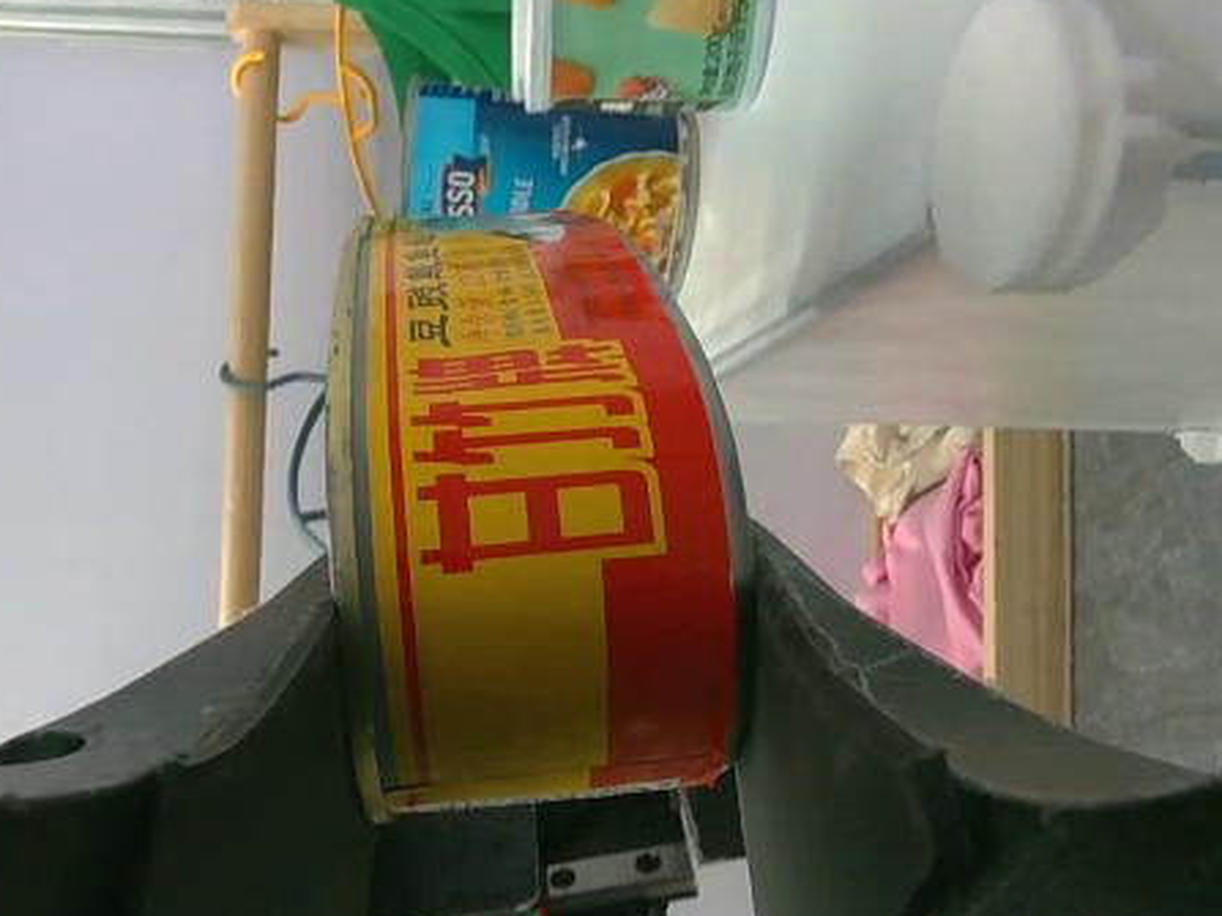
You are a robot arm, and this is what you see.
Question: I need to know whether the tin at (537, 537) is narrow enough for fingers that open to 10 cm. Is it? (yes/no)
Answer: yes

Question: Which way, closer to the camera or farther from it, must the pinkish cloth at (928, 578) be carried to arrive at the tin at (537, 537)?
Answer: closer

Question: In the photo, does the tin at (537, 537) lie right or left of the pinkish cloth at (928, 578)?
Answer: left

